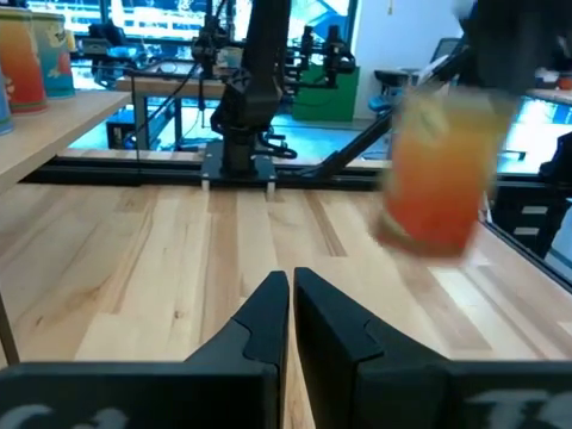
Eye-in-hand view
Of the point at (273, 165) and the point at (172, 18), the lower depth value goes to the point at (273, 165).
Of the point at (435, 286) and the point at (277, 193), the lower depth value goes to the point at (435, 286).
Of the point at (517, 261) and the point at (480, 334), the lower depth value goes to the point at (480, 334).
